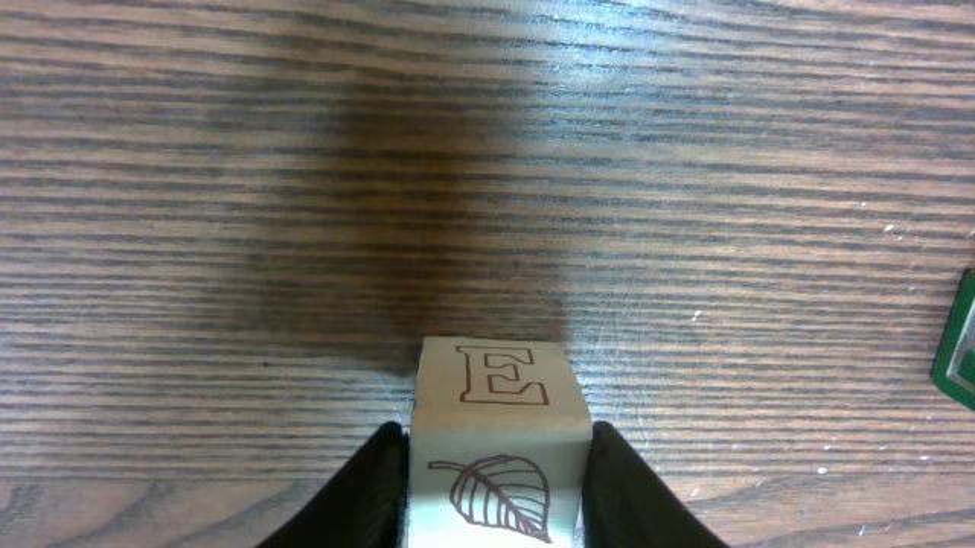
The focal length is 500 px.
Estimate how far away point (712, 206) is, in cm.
10.0
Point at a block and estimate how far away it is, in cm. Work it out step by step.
Position in the image: (503, 423)
Edge pixels: (410, 441), (588, 449)
Size in pixels = √((588 − 410)² + (449 − 441)²) = 178 px
Real size ≈ 3.0 cm
Distance = focal length × real size ÷ size in pixels = 500 × 3.0 ÷ 178 = 8.4 cm
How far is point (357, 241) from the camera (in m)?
0.099
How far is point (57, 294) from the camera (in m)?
0.100
